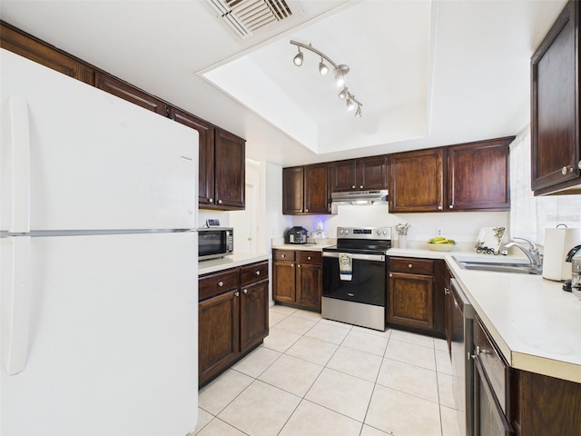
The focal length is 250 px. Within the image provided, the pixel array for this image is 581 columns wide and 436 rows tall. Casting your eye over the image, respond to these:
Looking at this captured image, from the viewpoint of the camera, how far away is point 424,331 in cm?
269

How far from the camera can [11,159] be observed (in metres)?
0.72

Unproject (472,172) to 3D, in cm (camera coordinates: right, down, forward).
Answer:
(201, -51, 271)

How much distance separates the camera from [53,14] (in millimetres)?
1118

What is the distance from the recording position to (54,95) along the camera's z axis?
817 millimetres

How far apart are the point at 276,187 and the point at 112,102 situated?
2876 mm

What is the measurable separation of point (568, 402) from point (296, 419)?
1397 millimetres

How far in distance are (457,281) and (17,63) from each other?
2291 millimetres

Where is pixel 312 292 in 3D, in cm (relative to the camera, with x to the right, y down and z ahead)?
(30, 100, 331)

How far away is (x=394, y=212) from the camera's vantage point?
3096 mm

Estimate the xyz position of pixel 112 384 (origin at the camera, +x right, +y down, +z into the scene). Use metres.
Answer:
(-0.71, 0.66, 0.98)

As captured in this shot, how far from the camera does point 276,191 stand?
149 inches

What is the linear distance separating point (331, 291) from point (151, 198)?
250 cm

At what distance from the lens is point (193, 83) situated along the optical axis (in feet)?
5.42

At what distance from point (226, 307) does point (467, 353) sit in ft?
5.22

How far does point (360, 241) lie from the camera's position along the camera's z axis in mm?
3441

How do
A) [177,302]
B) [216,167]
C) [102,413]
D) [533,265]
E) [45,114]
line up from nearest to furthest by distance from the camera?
[45,114] < [102,413] < [177,302] < [533,265] < [216,167]

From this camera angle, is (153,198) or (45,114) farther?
(153,198)

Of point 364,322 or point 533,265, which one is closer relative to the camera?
point 533,265

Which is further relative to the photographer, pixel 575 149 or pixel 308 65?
pixel 308 65

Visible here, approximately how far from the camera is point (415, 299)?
2.68m

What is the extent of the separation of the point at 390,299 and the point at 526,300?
1779 mm

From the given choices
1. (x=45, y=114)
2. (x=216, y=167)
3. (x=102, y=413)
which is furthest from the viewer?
(x=216, y=167)
